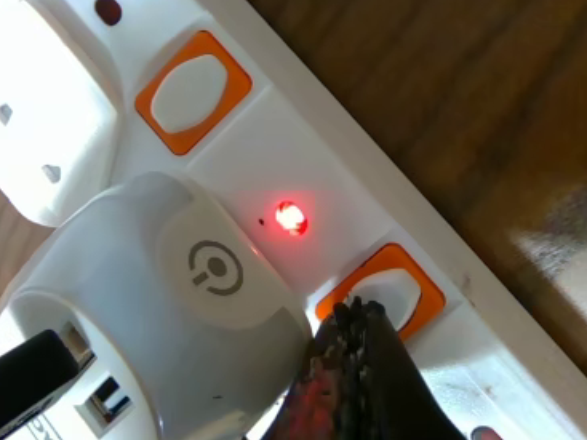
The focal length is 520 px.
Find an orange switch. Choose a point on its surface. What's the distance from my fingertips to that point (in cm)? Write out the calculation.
Where the fingertips would meet: pixel (334, 359), depth ≈ 9.5 cm
Orange switch: pixel (200, 85), depth ≈ 10.0 cm
Forward = object depth − fingertip depth = 10.0 − 9.5 = 0.5 cm
Right of the fingertips ≈ -2.6 cm
Down from the fingertips ≈ -5.1 cm
Total distance = √(forward² + right² + down²) = √(0.5² + (-2.6)² + (-5.1)²) = 5.7 cm
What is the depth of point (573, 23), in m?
0.089
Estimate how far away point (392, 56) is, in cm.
10.4
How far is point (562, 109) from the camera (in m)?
0.094
